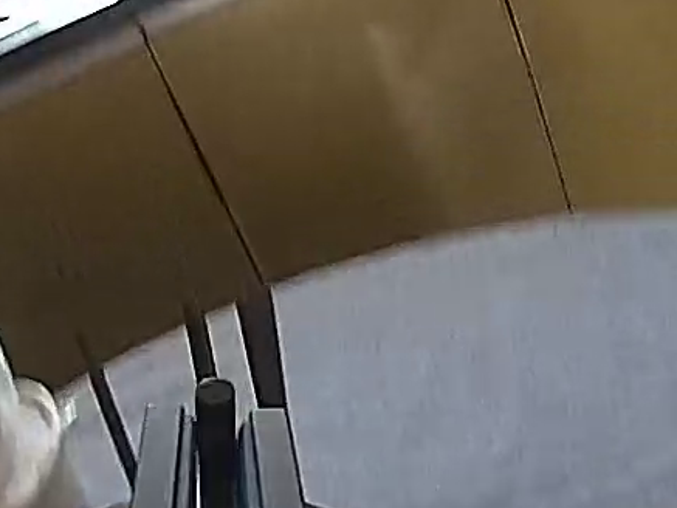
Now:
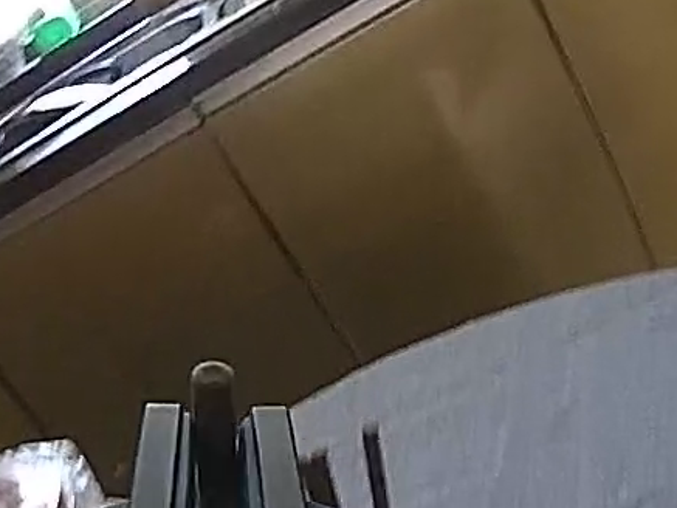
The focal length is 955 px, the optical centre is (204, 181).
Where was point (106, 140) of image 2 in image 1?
[45, 51]
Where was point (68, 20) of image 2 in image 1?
out of view
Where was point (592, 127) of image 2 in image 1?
[533, 96]
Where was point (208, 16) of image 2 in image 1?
out of view
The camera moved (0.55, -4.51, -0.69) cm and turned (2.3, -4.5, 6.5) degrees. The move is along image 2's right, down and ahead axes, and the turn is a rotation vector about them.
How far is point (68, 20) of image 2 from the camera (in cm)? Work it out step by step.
In image 1: out of view, so can't triangulate
Depth by eye ~ 171.8 cm
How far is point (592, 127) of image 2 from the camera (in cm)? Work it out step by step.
In image 1: (533, 96)
Lens distortion: too large to triangulate
Depth by eye ~ 113.7 cm
